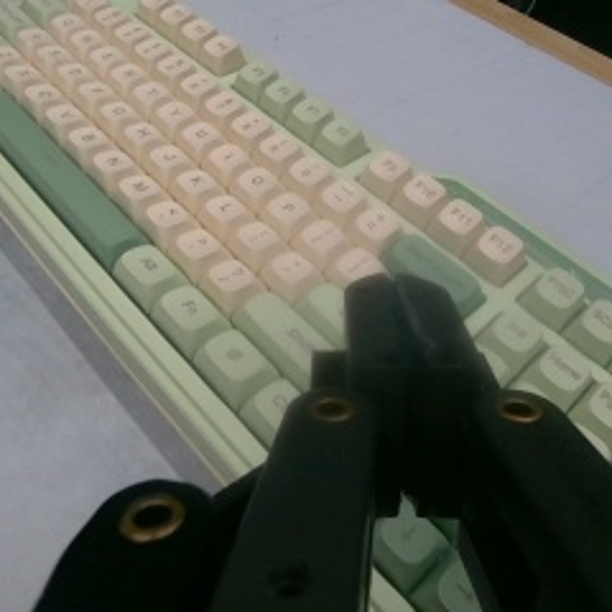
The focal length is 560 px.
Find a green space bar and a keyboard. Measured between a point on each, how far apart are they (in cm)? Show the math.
Green space bar: at (105, 230), depth ≈ 19.4 cm
Keyboard: at (202, 200), depth ≈ 21.2 cm
Offset across the image ≈ 3.3 cm
Depth offset = 21.2 - 19.4 = 1.8 cm
Straight-line distance = sqrt(offset across the image^2 + depth offset^2) = sqrt(3.3^2 + 1.8^2) = 3.8 cm
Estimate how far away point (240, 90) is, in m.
0.260
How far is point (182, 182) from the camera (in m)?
0.213
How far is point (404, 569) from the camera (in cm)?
13.8
